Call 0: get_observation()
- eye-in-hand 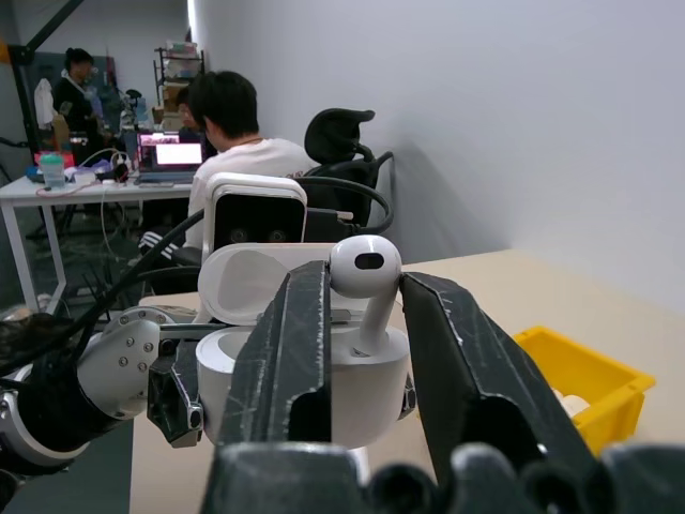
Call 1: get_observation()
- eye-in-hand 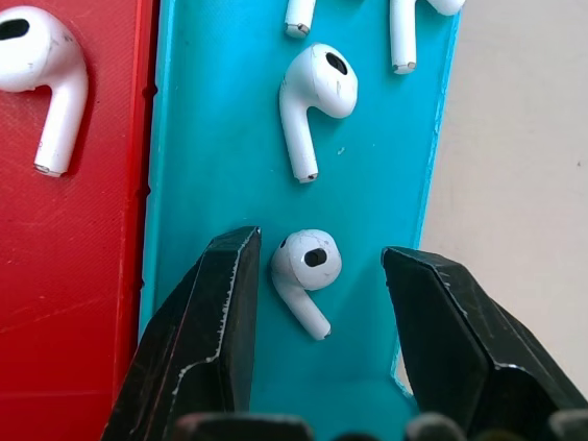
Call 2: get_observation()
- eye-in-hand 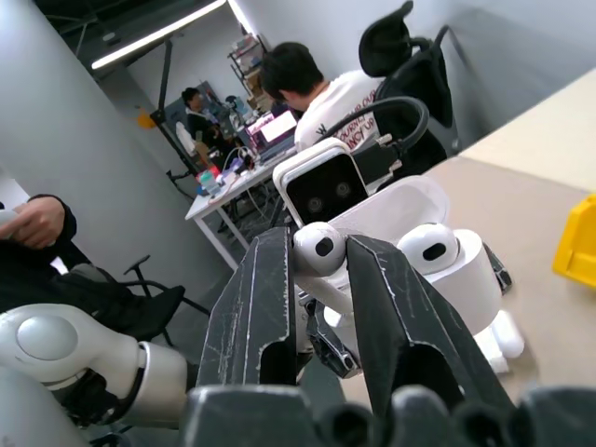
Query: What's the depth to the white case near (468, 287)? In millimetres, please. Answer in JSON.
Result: {"result_mm": 127}
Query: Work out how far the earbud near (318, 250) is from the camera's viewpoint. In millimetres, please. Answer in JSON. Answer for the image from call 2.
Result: {"result_mm": 98}
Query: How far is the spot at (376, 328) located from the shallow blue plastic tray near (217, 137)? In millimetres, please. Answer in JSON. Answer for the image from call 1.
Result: {"result_mm": 69}
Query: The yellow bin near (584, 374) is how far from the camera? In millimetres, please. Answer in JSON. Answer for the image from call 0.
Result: {"result_mm": 409}
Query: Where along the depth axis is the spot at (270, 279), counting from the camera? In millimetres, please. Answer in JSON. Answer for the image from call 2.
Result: {"result_mm": 70}
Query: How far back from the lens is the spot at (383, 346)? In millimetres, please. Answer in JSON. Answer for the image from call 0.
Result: {"result_mm": 115}
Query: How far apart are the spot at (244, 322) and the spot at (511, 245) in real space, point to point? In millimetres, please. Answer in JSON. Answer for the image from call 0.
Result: {"result_mm": 857}
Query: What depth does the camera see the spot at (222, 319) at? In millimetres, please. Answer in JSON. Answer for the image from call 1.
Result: {"result_mm": 62}
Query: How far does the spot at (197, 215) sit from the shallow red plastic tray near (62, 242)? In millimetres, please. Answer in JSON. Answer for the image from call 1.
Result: {"result_mm": 28}
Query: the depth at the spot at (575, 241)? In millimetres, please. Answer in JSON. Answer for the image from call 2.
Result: {"result_mm": 326}
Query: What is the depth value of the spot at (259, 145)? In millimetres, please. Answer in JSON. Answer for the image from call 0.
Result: {"result_mm": 1148}
